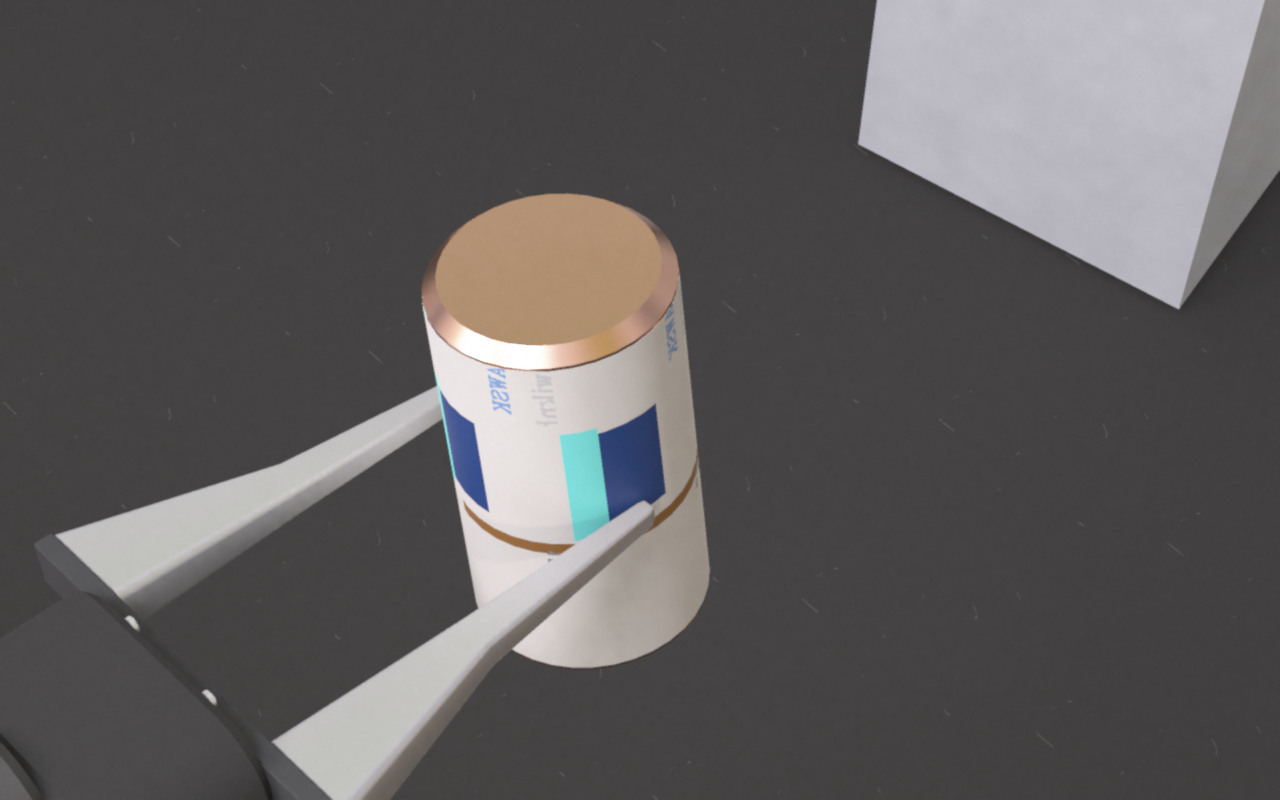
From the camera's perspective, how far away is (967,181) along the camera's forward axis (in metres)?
1.980

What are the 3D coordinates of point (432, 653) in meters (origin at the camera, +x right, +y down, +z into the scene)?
(-0.052, 0.063, 0.769)

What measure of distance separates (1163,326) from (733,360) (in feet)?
0.898

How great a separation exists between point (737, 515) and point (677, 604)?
100.9cm

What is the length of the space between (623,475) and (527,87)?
50.06 inches

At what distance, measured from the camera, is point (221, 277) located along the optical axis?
1.944m

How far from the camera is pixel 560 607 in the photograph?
826 millimetres

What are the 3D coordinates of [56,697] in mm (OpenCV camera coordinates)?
(-142, 73, 753)

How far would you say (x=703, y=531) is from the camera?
0.847 metres

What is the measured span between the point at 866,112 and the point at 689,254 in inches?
5.90

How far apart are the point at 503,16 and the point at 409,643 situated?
497mm

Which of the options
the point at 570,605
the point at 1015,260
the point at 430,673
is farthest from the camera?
the point at 1015,260

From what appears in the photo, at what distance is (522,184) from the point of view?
1996 mm

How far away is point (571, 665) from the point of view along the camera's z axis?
842 mm

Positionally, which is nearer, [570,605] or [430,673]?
[430,673]

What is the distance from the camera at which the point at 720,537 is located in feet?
6.036

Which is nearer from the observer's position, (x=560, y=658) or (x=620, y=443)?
(x=620, y=443)

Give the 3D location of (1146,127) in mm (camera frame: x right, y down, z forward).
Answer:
(303, -163, 1846)

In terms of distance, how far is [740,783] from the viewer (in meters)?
1.742

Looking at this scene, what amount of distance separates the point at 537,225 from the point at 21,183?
124.8 cm

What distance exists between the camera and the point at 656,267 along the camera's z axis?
0.781 meters

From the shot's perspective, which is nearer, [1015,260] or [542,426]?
[542,426]

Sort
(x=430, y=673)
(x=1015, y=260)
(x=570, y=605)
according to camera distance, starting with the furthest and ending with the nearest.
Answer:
(x=1015, y=260), (x=570, y=605), (x=430, y=673)
